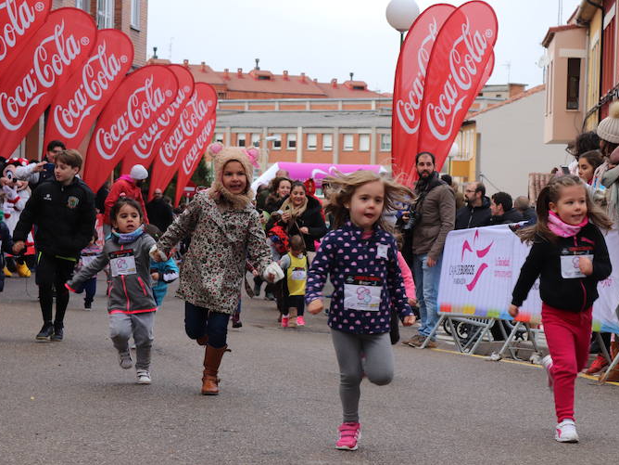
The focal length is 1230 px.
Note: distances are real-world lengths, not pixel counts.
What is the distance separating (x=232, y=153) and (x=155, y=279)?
130cm

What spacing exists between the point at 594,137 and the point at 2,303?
7.78 m

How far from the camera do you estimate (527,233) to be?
767cm

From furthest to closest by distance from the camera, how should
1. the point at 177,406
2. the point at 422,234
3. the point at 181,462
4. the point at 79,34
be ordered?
the point at 79,34 → the point at 422,234 → the point at 177,406 → the point at 181,462

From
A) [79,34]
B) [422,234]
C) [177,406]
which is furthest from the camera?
[79,34]

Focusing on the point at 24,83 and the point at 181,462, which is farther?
the point at 24,83

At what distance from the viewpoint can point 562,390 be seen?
7257 millimetres

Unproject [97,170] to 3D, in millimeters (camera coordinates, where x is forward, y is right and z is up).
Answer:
(23197, -3987, 1169)

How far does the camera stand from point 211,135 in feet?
99.9

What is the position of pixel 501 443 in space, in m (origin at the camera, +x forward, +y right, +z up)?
(6.98, 1.09, -1.19)

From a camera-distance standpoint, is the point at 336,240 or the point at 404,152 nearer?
the point at 336,240

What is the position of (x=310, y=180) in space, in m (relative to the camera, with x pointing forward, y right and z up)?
(16.28, 0.02, 0.69)

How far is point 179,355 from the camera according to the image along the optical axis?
10885 millimetres

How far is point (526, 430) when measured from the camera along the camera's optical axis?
754 cm

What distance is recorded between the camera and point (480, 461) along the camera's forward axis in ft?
20.9

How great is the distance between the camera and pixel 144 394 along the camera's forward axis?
838 cm

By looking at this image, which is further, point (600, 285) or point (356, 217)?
point (600, 285)

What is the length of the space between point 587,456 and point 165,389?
10.8 feet

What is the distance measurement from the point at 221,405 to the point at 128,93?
55.7ft

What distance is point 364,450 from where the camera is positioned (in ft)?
21.7

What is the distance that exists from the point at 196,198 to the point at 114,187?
815 centimetres

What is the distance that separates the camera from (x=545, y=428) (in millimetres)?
7657

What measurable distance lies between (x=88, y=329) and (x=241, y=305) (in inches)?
202
